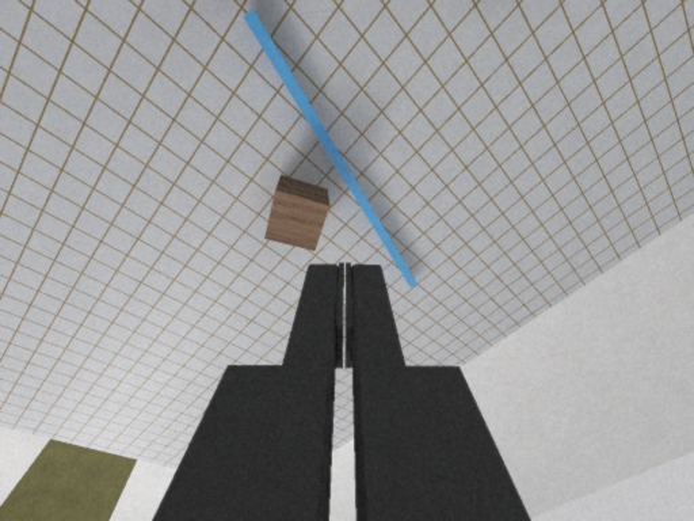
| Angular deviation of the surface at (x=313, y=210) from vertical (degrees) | 90° |
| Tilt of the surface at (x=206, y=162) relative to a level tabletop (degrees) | 0° |
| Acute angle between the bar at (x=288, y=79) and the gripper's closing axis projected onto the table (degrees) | 58° |
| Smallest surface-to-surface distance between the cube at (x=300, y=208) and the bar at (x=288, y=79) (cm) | 1.9 cm |
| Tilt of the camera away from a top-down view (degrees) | 32° |
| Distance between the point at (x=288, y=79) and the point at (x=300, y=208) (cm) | 9.9 cm |
